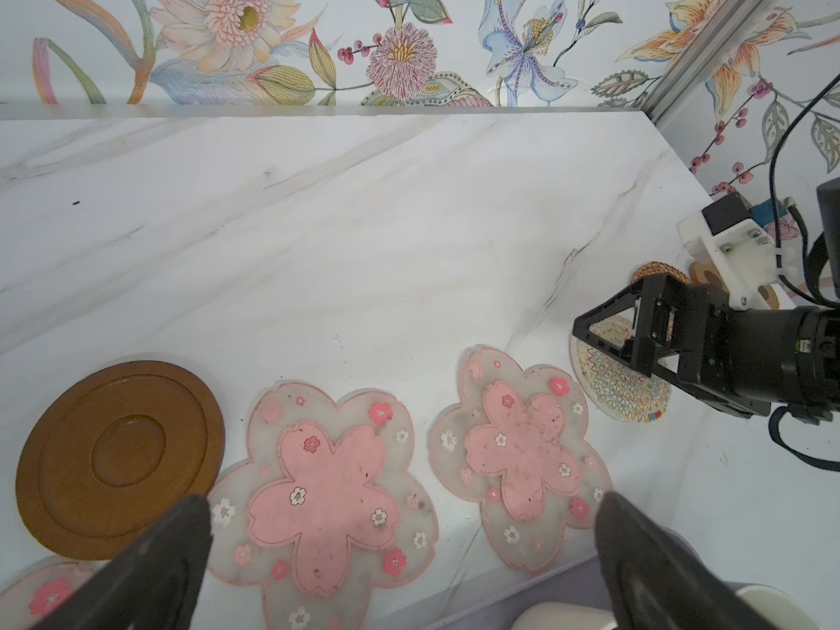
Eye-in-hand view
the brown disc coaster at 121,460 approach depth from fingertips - 11.8 centimeters
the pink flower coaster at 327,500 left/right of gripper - Left
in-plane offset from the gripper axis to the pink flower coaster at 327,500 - 4.9 centimeters to the left; 15.2 centimeters down
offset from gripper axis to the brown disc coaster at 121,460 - 17.3 centimeters to the left; 11.1 centimeters down
